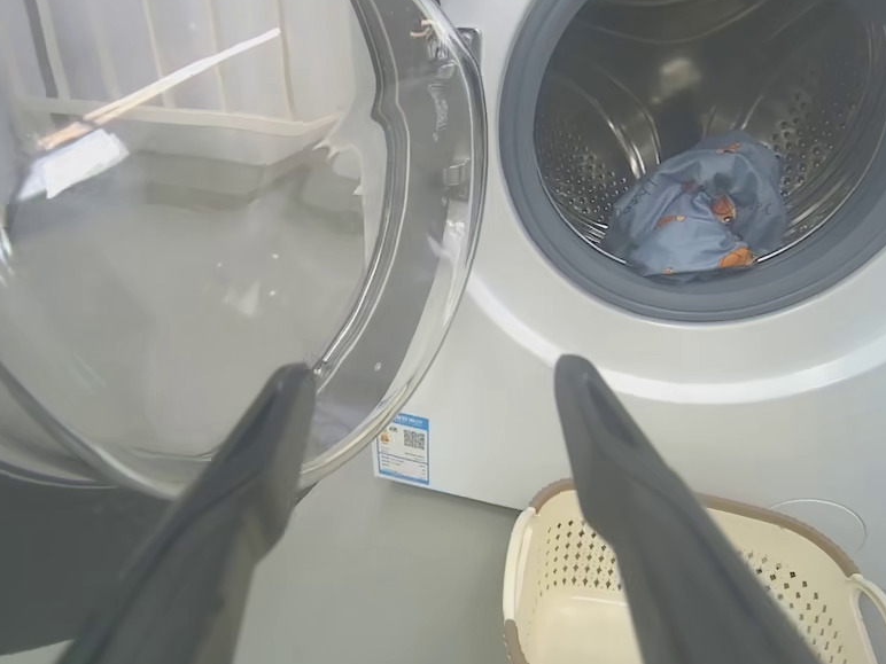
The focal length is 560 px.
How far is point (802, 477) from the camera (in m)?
0.536
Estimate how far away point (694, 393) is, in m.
0.532
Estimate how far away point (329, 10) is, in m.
0.274
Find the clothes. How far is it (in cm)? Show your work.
Location: (696, 225)
Opposite edges: (667, 158), (725, 269)
Size in the image = sqrt((725 - 667)^2 + (269 - 158)^2) = 125 px
Physical size ≈ 12.3 cm
Depth = focal length * physical size / size in the image = 560 * 12.3 / 125 = 55.1 cm
